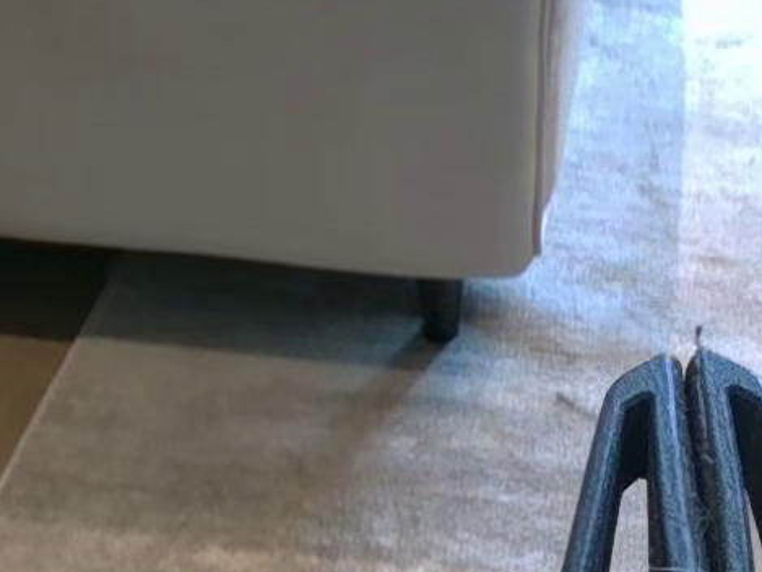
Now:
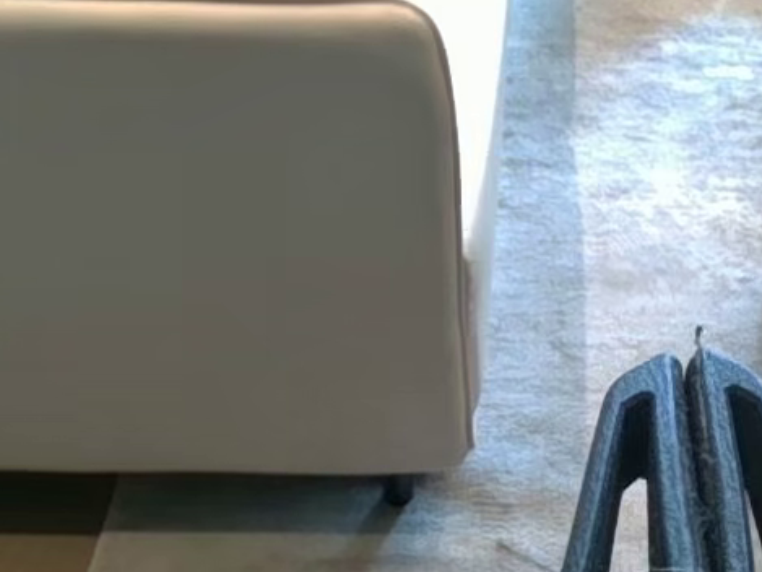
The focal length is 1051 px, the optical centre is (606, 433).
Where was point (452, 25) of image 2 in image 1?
out of view
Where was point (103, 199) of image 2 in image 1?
out of view
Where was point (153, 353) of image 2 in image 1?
[137, 54]
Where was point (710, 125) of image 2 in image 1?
out of view
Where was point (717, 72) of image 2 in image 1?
out of view
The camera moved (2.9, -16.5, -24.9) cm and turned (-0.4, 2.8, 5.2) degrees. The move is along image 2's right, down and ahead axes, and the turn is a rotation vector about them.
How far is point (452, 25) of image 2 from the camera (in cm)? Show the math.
In image 1: out of view, so can't triangulate
Estimated depth ≈ 117.9 cm
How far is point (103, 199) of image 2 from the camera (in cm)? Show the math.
In image 1: out of view, so can't triangulate
Estimated depth ≈ 81.9 cm
